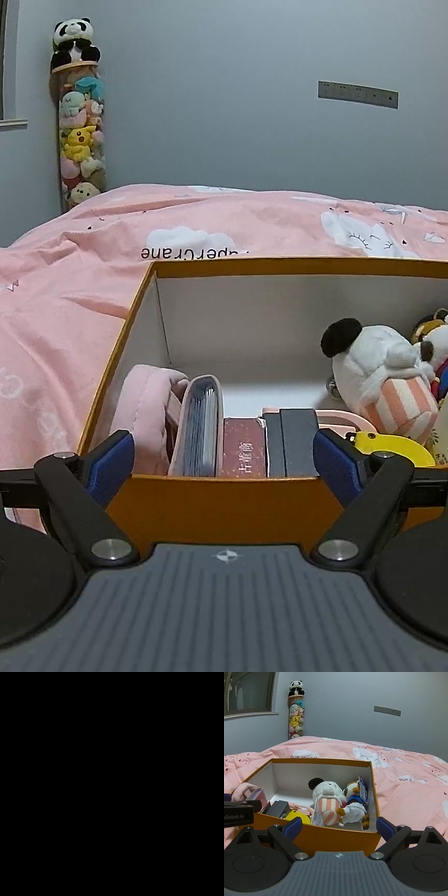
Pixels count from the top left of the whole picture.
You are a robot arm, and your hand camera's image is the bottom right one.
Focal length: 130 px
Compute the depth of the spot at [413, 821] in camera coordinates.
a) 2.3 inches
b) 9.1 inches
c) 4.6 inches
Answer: b) 9.1 inches
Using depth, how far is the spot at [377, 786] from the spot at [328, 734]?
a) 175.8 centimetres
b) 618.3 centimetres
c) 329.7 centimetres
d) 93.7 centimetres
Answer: a) 175.8 centimetres
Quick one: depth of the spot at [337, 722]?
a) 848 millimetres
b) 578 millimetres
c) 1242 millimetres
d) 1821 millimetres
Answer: d) 1821 millimetres
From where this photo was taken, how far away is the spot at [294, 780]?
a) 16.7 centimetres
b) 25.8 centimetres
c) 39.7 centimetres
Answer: c) 39.7 centimetres
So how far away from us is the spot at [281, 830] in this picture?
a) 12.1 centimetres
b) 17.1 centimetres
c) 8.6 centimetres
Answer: c) 8.6 centimetres
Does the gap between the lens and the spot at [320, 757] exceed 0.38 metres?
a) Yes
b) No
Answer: a) Yes
